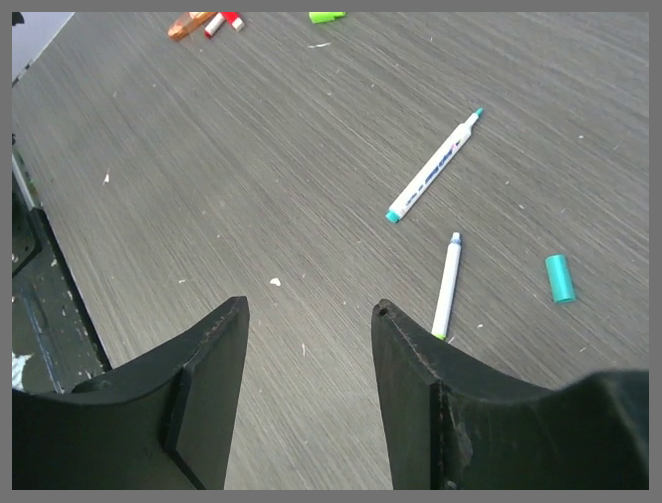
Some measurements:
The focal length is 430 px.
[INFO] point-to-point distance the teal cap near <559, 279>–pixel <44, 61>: 75.7 cm.
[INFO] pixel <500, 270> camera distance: 30.8 cm.
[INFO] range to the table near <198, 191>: 44.0 cm.
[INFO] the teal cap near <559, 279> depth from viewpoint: 28.3 cm.
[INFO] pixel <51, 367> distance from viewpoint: 45.3 cm.
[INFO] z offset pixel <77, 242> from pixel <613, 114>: 18.9 cm.
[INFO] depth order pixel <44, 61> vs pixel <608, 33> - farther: Pixel <44, 61>.
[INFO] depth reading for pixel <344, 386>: 32.7 cm.
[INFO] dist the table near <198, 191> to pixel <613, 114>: 36.2 cm.
